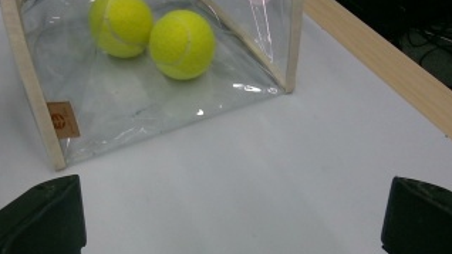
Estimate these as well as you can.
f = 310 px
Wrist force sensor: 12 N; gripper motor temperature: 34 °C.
> How far from the camera would you say the bag near x=120, y=104 is? Round it. Don't use digits.
thirty-one centimetres
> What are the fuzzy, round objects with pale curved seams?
Tennis balls.
> Does the small brown label near x=63, y=119 surpass 4 centimetres in width? (yes/no)
no
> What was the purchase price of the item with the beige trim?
The price cannot be determined from the photo.
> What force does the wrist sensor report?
12 N.
> what is distance between the small brown label near x=63, y=119 and the bag near x=120, y=104
Round it. Don't use digits.
eight centimetres
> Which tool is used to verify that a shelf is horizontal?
A spirit level.
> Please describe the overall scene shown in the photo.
A transparent bag with beige trim rests on a white surface, with two round, yellow-green objects visible through it. Dark gripper fingers appear at the lower left and lower right corners. A wood-toned edge runs along the upper right, with a dark area beyond it.
> Can u tell how long the small brown label near x=63, y=119 is
Round it. Don't use digits.
three centimetres
